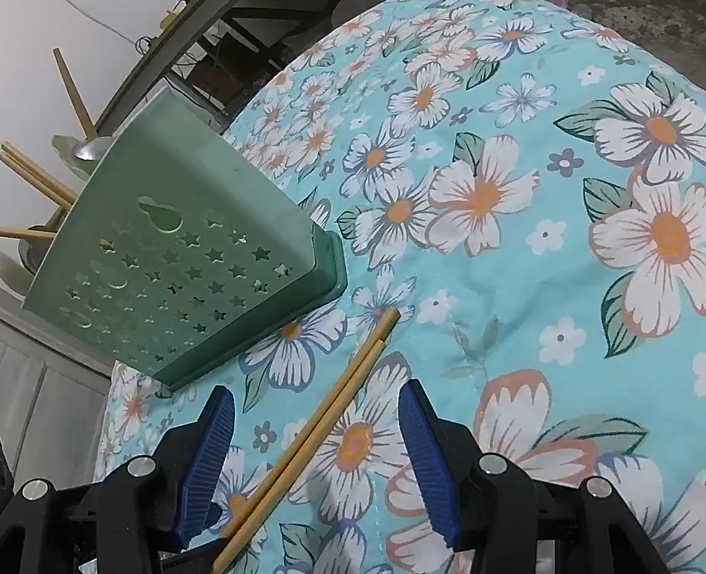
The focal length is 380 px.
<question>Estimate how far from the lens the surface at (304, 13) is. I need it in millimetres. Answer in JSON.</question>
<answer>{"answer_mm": 1367}</answer>
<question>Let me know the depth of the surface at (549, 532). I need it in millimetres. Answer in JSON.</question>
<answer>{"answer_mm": 64}</answer>
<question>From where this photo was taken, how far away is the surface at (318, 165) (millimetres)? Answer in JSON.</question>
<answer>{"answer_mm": 299}</answer>
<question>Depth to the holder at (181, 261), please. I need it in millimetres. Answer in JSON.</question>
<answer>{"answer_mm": 188}</answer>
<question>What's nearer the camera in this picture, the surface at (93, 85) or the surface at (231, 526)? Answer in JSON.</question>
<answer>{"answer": "surface at (231, 526)"}</answer>
